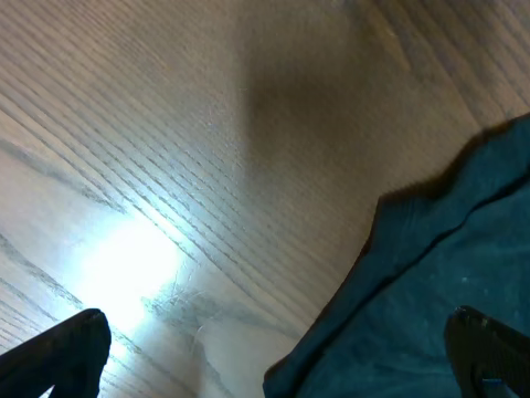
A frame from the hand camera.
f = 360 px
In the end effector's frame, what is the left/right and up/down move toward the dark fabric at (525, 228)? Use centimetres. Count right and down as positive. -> +17.5, +5.7
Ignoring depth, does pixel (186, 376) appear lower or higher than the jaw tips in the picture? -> lower
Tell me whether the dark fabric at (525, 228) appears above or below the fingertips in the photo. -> above
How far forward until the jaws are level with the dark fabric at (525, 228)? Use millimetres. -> 147
